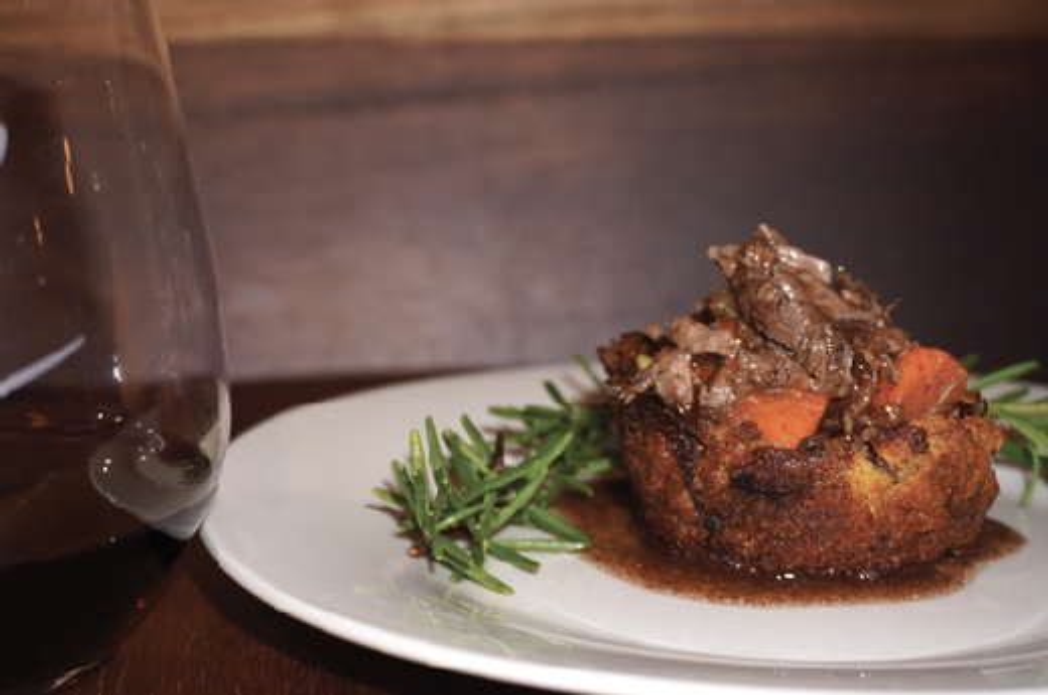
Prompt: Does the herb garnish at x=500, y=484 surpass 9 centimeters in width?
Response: No.

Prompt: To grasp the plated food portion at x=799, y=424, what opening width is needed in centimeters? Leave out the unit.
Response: 8.2

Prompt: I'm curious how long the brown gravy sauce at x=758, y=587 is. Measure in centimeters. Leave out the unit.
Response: 9.1

